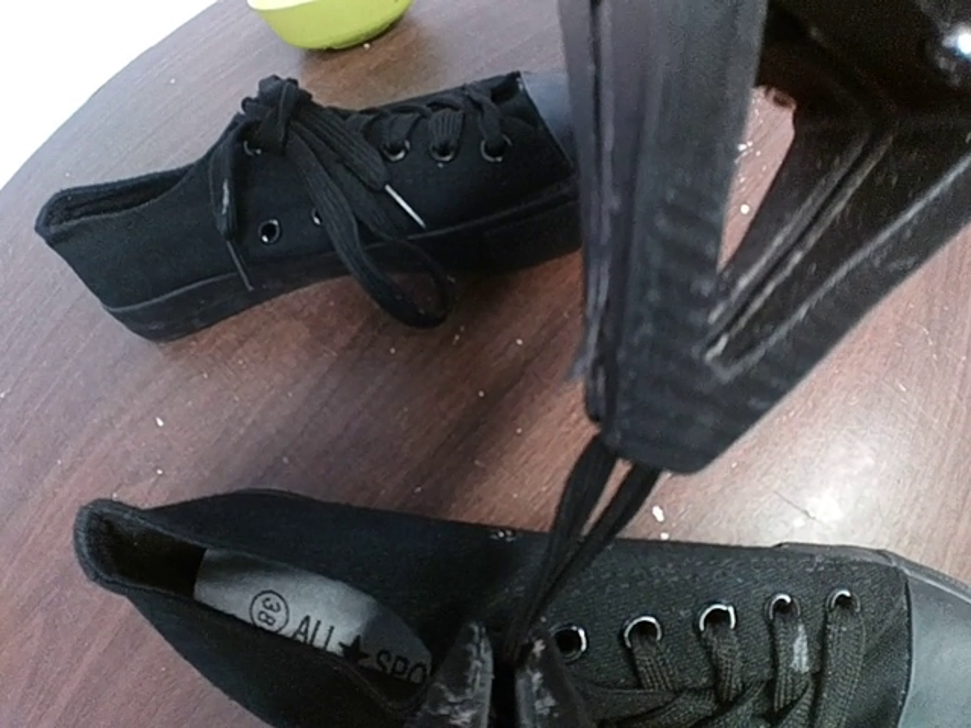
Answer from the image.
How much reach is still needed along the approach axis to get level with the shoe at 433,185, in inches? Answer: 4.0in
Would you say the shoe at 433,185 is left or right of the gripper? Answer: left
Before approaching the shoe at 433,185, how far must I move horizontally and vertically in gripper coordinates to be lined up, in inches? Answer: 0.9in left; 3.1in up
